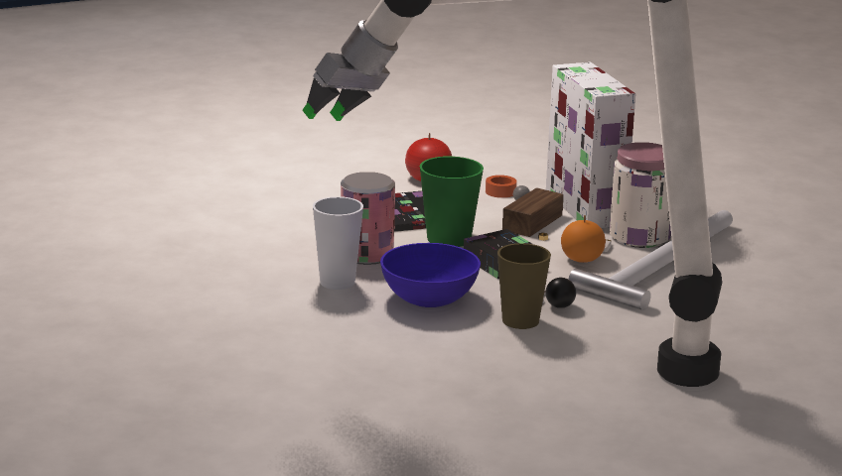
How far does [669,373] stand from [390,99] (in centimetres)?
110.4

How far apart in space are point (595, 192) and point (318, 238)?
1.449ft

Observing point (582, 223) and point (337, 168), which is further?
point (337, 168)

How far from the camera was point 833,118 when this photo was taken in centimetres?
298.3

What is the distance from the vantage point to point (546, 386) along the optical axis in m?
2.041

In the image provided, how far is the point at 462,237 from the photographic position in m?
2.416

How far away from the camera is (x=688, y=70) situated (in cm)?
192.7

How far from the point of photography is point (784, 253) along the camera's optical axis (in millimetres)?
2429

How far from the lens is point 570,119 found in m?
2.505

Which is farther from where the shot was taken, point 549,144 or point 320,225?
point 549,144

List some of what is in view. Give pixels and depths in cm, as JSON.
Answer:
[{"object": "box", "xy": [587, 138], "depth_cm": 245.5}, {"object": "block", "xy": [532, 211], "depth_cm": 245.4}]

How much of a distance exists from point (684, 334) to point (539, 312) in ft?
0.718

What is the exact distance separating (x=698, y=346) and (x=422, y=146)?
28.08 inches

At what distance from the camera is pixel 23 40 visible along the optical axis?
10.814ft

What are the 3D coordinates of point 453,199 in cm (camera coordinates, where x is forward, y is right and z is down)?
(238.1, 4.4, -5.2)

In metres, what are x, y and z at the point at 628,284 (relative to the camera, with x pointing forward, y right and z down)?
(2.283, 0.272, 0.061)

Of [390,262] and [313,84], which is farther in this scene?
[390,262]

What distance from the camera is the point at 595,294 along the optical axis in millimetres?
2272
